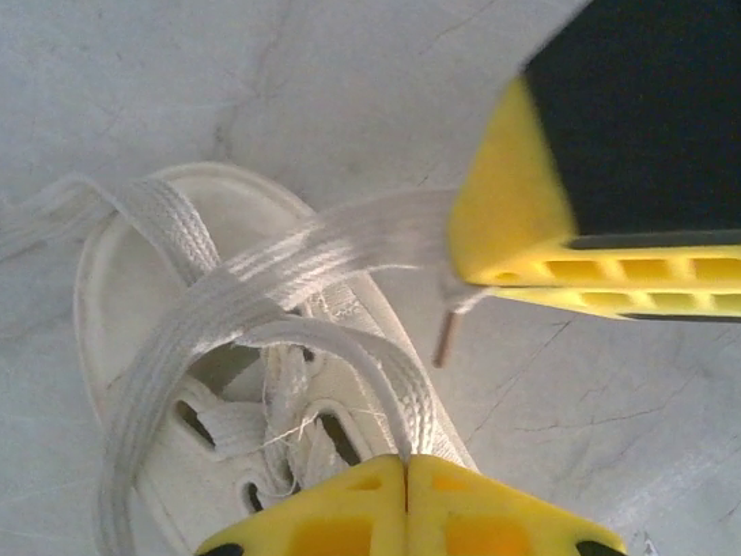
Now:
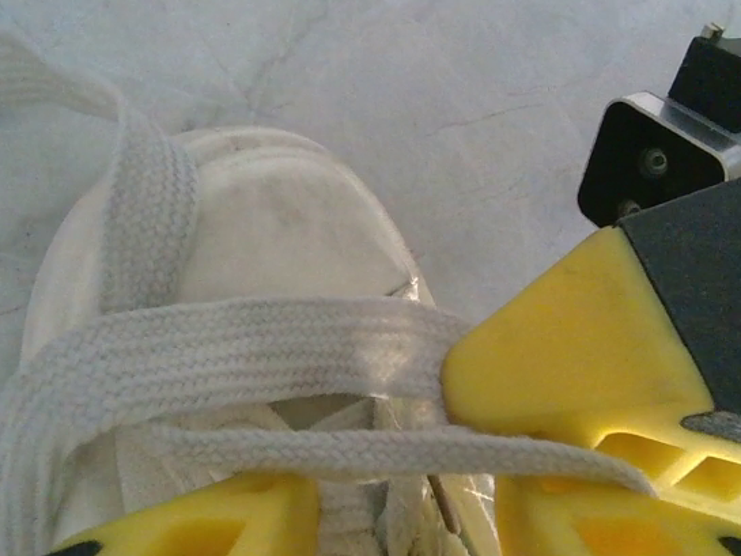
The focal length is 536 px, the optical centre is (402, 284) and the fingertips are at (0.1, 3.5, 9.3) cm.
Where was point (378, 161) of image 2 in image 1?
[378, 95]
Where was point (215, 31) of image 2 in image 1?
[218, 47]
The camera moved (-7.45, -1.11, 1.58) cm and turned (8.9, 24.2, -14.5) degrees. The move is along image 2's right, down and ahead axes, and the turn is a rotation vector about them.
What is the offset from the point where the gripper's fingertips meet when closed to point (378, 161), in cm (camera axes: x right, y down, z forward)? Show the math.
In image 1: (378, 95)
Lens distortion: small
With the camera's turn undone = (378, 95) rotated by (-8.9, -24.2, 14.5) degrees = (184, 142)
Shift in x = 184 − 378 = -194 px
Pixels from centre = 184 − 402 = -218 px
Depth = (focal length × move right − pixels from centre × move ahead) ÷ shift = (536 × (-7.45) − (-218) × 1.58) ÷ (-194) = (-3993.2 − (-344.44)) ÷ (-194) = -3648.76 ÷ (-194) = 18.8 cm
Right of the camera = (x − centre x) × depth ÷ focal length = (378 − 402) × 18.8 ÷ 536 = -0.8 cm
Down from the camera = (y − centre y) × depth ÷ focal length = (161 − 284) × 18.8 ÷ 536 = -4.3 cm
Offset = (right, down, depth) − fingertips = (-0.8, -4.3, 18.8) − (0.1, 3.5, 9.3) = (-0.9, -7.8, 9.5) cm
Between the fingers? no
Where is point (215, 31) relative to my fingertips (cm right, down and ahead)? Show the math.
In image 1: (218, 47)
Lens distortion: small
With the camera's turn undone = (218, 47) rotated by (-8.9, -24.2, 14.5) degrees = (7, 21)
Shift in x = 7 − 215 = -208 px
Pixels from centre = 7 − 402 = -395 px
Depth = (focal length × move right − pixels from centre × move ahead) ÷ shift = (536 × (-7.45) − (-395) × 1.58) ÷ (-208) = (-3993.2 − (-624.1)) ÷ (-208) = -3369.1 ÷ (-208) = 16.2 cm
Right of the camera = (x − centre x) × depth ÷ focal length = (215 − 402) × 16.2 ÷ 536 = -5.7 cm
Down from the camera = (y − centre y) × depth ÷ focal length = (31 − 284) × 16.2 ÷ 536 = -7.6 cm
Offset = (right, down, depth) − fingertips = (-5.7, -7.6, 16.2) − (0.1, 3.5, 9.3) = (-5.8, -11.1, 6.9) cm
Between the fingers? no
